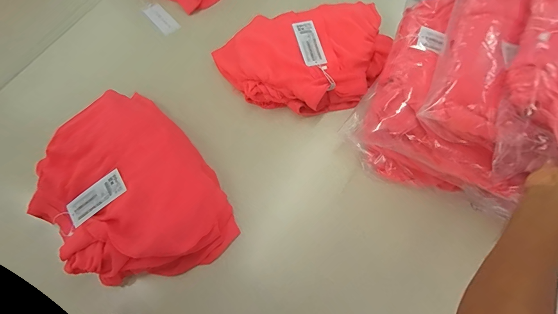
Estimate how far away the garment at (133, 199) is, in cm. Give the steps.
Endpoints: (88, 105), (210, 263)
Physical size ≈ 39.0 cm
Size in the image = sqrt((210 - 88)^2 + (263 - 105)^2) = 200 px
Focal length ≈ 300 px
Depth = focal length * physical size / size in the image = 300 * 39.0 / 200 = 58.5 cm
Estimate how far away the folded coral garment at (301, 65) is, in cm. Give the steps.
Endpoints: (217, 68), (391, 40)
Physical size ≈ 42.1 cm
Size in the image = sqrt((391 - 217)^2 + (68 - 40)^2) = 176 px
Depth = focal length * physical size / size in the image = 300 * 42.1 / 176 = 71.8 cm
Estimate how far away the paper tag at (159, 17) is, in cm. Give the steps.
Endpoints: (147, 4), (174, 31)
Physical size ≈ 10.8 cm
Size in the image = sqrt((174 - 147)^2 + (31 - 4)^2) = 38 px
Depth = focal length * physical size / size in the image = 300 * 10.8 / 38 = 85.3 cm
